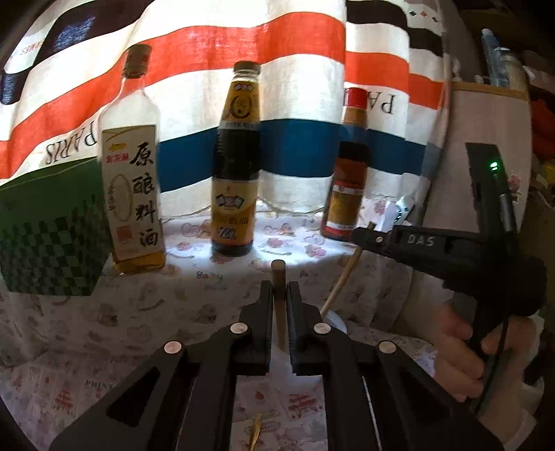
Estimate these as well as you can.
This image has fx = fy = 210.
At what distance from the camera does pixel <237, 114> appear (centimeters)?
~20.6 cm
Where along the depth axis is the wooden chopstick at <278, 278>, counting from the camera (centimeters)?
~11.7 cm
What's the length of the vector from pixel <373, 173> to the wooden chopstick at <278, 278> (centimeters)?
~27.8 cm
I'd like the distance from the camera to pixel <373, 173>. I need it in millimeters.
~313 mm
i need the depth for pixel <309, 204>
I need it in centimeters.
~24.3 cm
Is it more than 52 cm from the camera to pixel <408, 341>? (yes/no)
no
